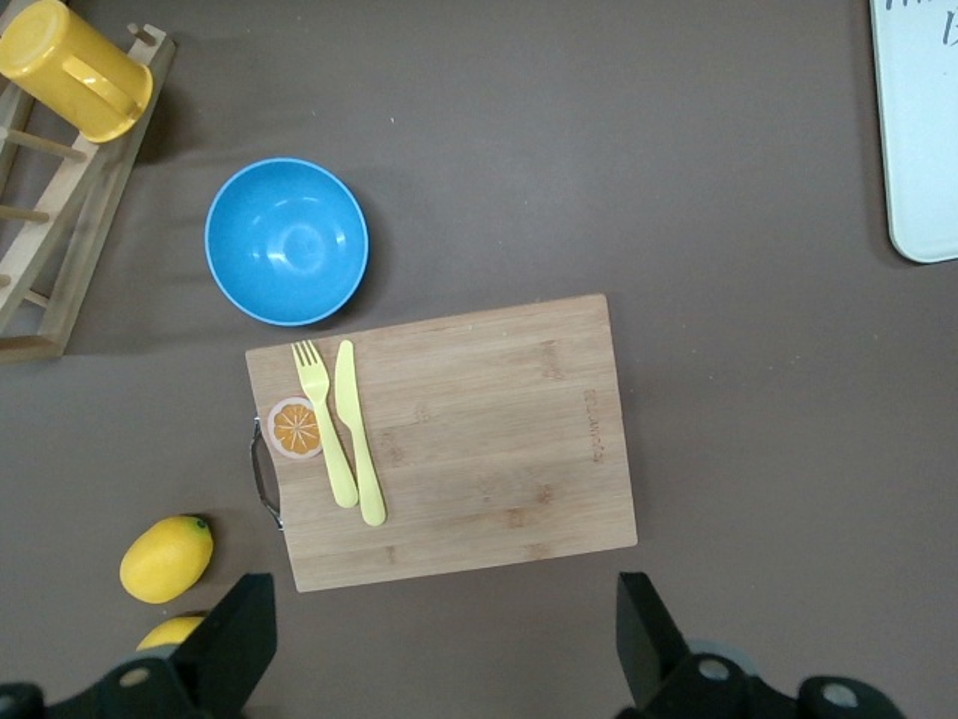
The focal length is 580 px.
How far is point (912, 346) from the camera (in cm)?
52.4
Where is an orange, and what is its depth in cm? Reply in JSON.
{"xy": [291, 426], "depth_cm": 52.6}
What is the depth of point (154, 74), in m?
0.49
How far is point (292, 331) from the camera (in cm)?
53.1
